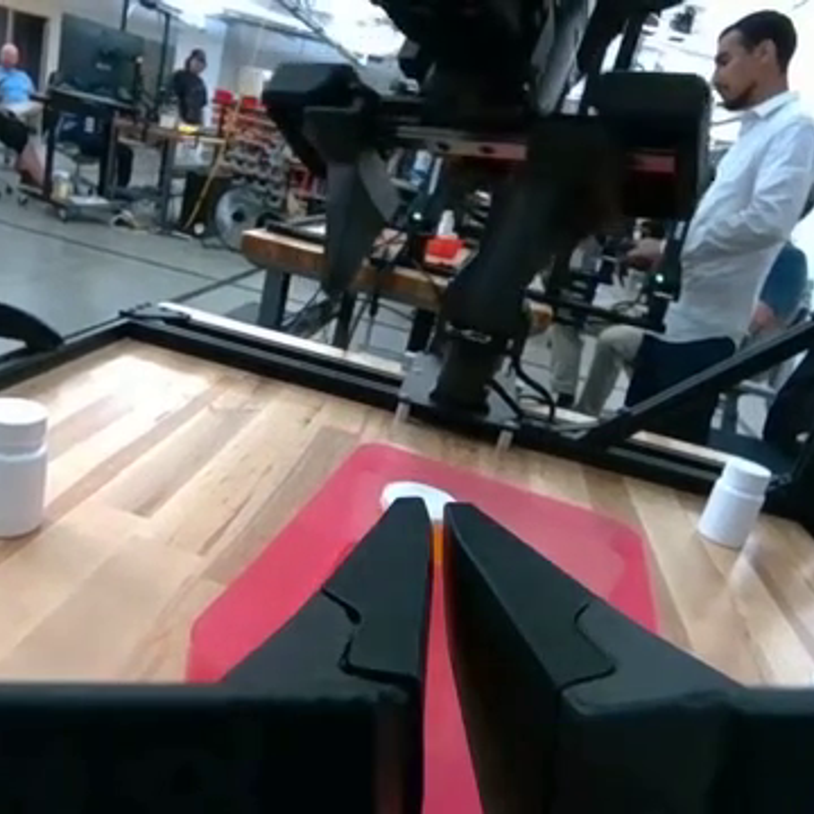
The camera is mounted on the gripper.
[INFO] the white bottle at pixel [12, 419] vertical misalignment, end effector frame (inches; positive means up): -3.2
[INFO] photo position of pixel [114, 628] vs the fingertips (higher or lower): lower
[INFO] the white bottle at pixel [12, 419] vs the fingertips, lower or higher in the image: higher
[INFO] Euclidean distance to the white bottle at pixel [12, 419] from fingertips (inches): 13.8
